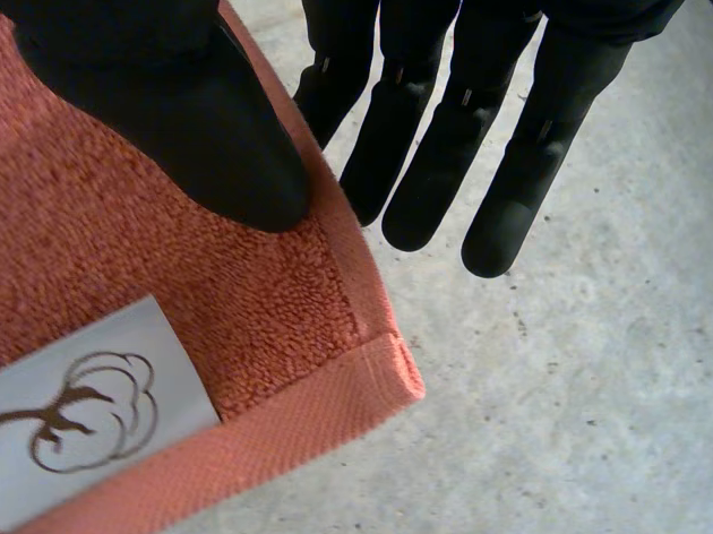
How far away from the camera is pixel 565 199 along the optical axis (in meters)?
0.720

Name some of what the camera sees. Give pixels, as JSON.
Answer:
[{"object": "orange terry towel", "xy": [129, 256]}]

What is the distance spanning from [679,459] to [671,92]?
2.233 ft

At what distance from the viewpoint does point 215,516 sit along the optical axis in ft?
1.493

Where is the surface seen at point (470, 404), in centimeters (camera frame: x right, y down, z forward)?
(14.8, 17.9, 58.4)

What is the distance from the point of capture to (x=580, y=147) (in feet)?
2.485

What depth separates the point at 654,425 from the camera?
0.684 m

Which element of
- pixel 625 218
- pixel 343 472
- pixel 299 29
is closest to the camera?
pixel 343 472

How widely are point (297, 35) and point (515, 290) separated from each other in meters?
0.475

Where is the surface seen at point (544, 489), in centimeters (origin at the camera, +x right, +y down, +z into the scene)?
(25.1, 29.7, 59.5)

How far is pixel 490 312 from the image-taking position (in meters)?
0.624

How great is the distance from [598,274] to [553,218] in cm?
11.5

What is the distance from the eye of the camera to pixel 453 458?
56.0 centimetres

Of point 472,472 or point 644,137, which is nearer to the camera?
point 472,472

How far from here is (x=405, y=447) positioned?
54.1 centimetres

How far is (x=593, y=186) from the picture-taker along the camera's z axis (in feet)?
2.455

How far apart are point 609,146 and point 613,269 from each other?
0.744ft

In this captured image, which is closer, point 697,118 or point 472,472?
point 472,472
